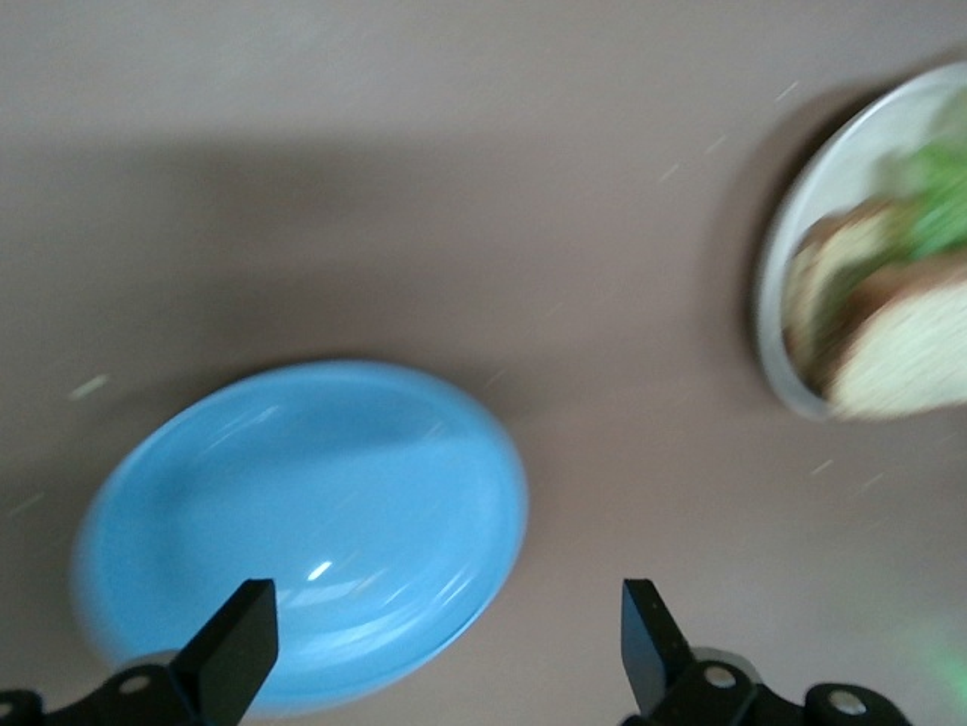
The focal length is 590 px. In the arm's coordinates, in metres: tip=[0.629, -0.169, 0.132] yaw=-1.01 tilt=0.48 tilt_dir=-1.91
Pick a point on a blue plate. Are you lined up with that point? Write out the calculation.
Blue plate: pixel (301, 515)
Going straight down, the gripper lands at: (379, 386)
Error right in the image ≈ -0.046 m
Error up in the image ≈ -0.066 m
Image right, in the arm's axes = (cos(yaw), sin(yaw)) = (cos(-1.01), sin(-1.01)) = (0.532, -0.847)
Image up, in the arm's axes = (-sin(yaw), cos(yaw)) = (0.847, 0.532)
Move = error right × image right + error up × image up = -0.046 × (0.532, -0.847) + (-0.066) × (0.847, 0.532) = (-0.080, 0.004) m
New position = tip + move = (0.629, -0.169) + (-0.080, 0.004) = (0.549, -0.165) m
Distance to move = √((-0.080)² + 0.004²) = 0.080 m
Lined up (within 0.02 m)? 0.080 ≥ 0.02, so no
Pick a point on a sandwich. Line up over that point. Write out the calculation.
Sandwich: pixel (890, 333)
Going straight down, the gripper lands at: (379, 386)
Error right in the image ≈ 0.298 m
Error up in the image ≈ -0.007 m, ignoring height (the point only appears above the landing spot because of the viewpoint)
Image right, in the arm's axes = (cos(yaw), sin(yaw)) = (cos(-1.01), sin(-1.01)) = (0.532, -0.847)
Image up, in the arm's axes = (-sin(yaw), cos(yaw)) = (0.847, 0.532)
Move = error right × image right + error up × image up = 0.298 × (0.532, -0.847) + (-0.007) × (0.847, 0.532) = (0.153, -0.256) m
New position = tip + move = (0.629, -0.169) + (0.153, -0.256) = (0.782, -0.425) m
Distance to move = √(0.153² + (-0.256)²) = 0.298 m
Lined up before moving (within 0.02 m)? 0.298 ≥ 0.02, so no
